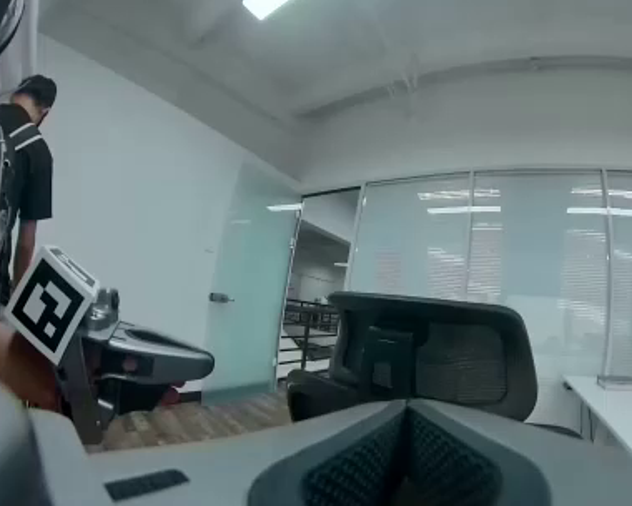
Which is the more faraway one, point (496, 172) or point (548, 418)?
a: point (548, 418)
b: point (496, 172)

b: point (496, 172)

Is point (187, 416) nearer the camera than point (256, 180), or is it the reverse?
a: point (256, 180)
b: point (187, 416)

b: point (187, 416)

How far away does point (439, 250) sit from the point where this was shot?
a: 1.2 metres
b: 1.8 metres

b: 1.8 metres

